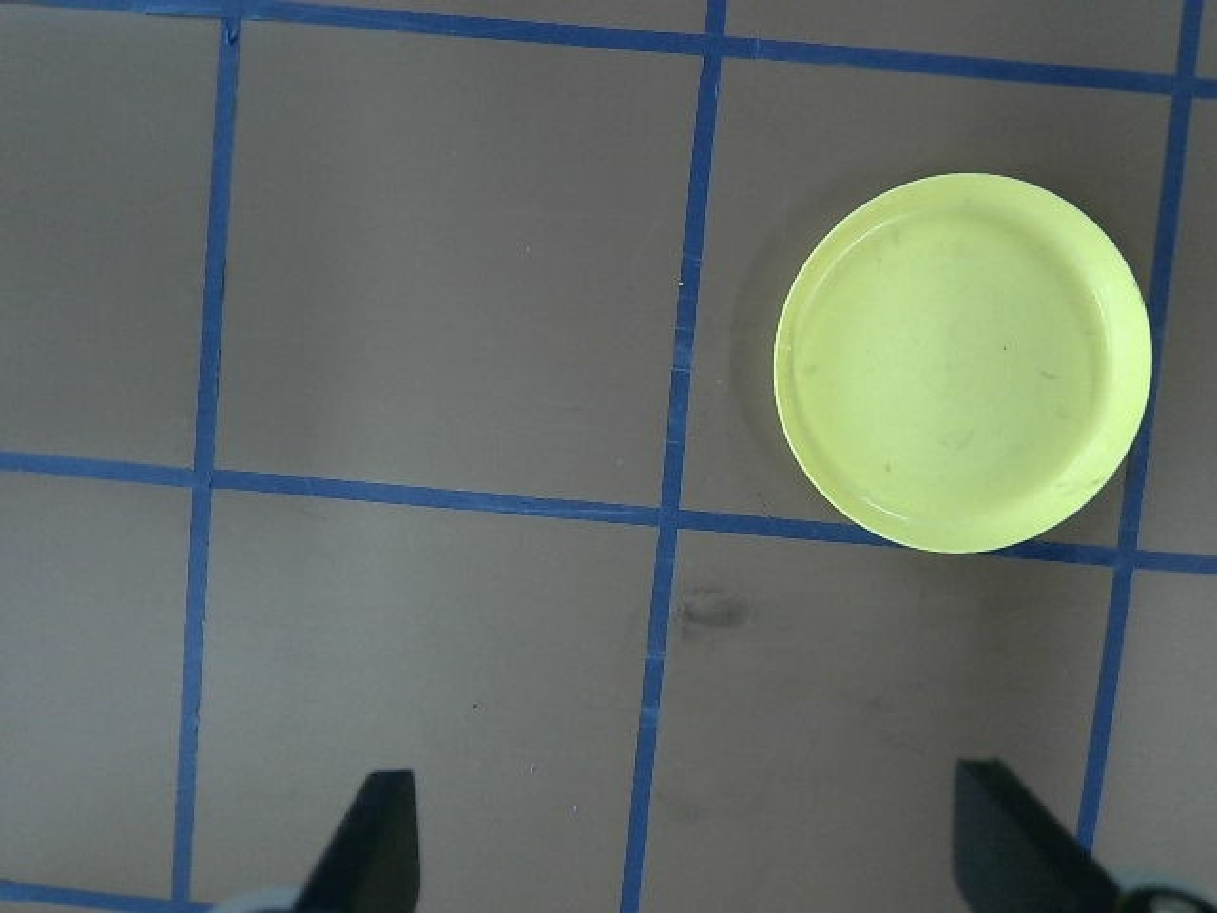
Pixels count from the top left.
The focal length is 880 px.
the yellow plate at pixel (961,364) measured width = 18.7 centimetres.
